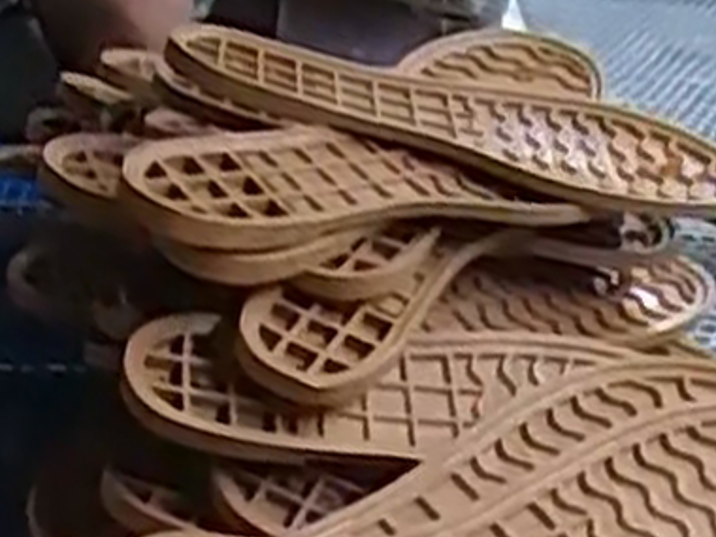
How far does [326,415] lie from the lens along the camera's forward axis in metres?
0.53

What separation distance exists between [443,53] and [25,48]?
0.71m

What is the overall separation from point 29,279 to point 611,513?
307mm

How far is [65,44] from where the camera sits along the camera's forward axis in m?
1.24

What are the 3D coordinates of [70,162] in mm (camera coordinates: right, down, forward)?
(-116, -43, 597)

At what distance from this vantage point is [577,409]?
1.806 ft

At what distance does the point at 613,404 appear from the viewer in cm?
55.3

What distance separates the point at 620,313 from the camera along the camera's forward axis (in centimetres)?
63.2

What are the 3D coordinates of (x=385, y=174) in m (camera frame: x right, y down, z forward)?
(0.011, -0.037, 0.584)

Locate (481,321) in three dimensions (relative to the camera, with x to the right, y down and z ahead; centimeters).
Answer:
(5.1, 2.2, 60.7)

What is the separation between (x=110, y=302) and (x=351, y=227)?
0.490ft

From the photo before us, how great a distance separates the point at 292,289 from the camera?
0.55 meters

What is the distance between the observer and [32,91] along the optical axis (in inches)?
52.00

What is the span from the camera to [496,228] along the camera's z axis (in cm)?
58.3

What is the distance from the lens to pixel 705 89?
1.31 meters

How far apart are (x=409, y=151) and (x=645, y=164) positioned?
0.10 m
